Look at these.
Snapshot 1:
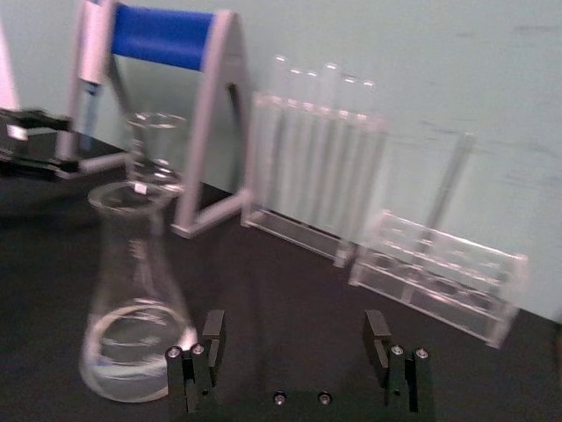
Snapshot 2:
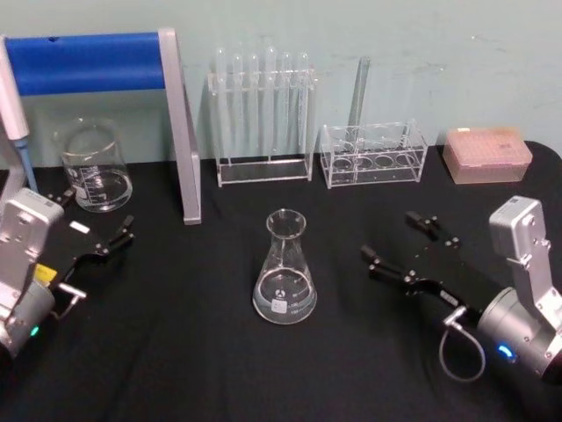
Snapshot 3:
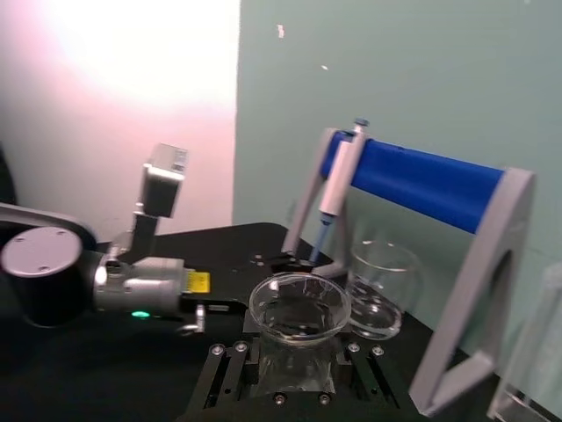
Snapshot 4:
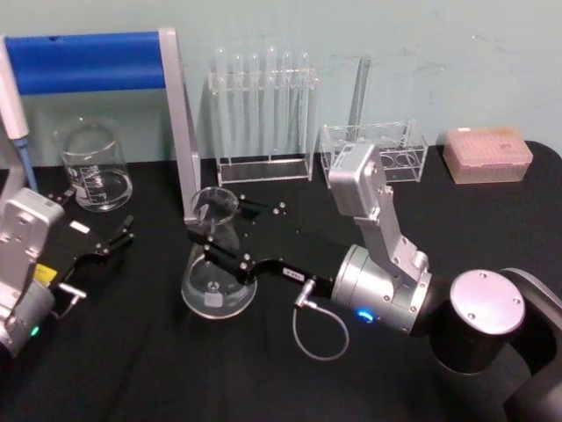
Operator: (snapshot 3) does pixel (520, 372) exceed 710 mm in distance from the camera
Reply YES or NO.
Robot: NO.
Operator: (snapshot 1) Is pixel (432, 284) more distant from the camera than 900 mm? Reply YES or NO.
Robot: NO.
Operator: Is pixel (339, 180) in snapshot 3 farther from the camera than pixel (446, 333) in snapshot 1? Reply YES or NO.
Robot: YES.
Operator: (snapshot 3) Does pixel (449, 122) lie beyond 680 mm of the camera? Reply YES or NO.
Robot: NO.
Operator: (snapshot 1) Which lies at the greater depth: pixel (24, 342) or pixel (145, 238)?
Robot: pixel (24, 342)
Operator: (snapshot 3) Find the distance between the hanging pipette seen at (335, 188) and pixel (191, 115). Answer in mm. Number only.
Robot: 652
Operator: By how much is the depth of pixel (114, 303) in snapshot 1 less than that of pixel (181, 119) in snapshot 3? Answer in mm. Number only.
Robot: 746
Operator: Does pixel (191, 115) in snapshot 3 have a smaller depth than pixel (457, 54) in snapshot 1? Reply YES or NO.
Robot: NO.
